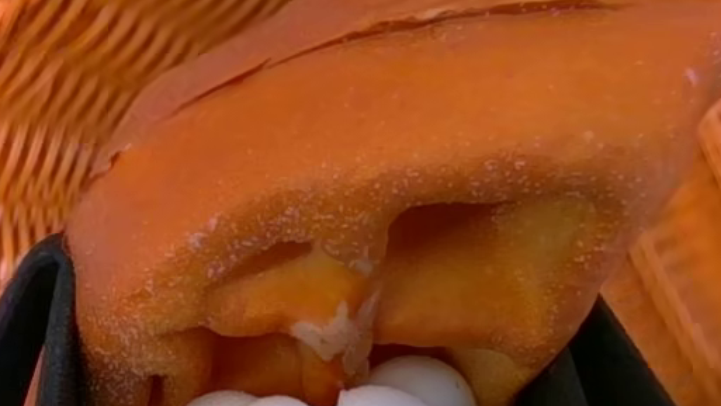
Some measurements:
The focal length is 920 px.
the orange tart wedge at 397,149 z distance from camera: 89 millimetres
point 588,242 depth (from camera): 95 millimetres
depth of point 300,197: 89 millimetres
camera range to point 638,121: 87 millimetres
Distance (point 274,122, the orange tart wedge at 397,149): 14 millimetres
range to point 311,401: 101 millimetres
